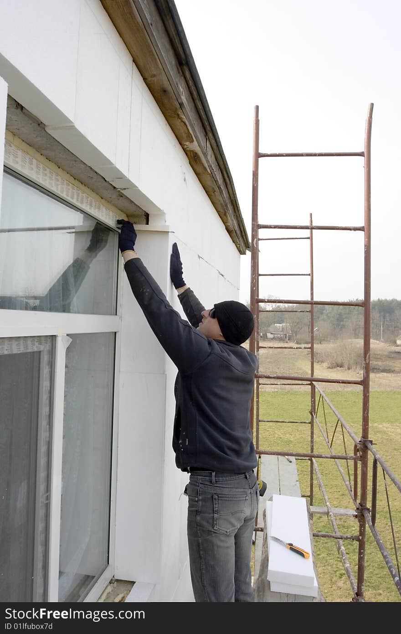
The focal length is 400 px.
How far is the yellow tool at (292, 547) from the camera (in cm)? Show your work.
Opposite edges: (270, 536), (309, 558)
True size across the view ≈ 28.8 cm
Size in pixels = sqrt((309 - 270)^2 + (558 - 536)^2) = 45 px
Distance = focal length * true size / size in pixels = 400 * 28.8 / 45 = 256.0 cm
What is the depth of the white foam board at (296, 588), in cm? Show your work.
Opposite edges: (269, 588), (318, 590)
True size across the view ≈ 28.3 cm
Size in pixels = sqrt((318 - 269)^2 + (590 - 588)^2) = 49 px
Distance = focal length * true size / size in pixels = 400 * 28.3 / 49 = 231.0 cm
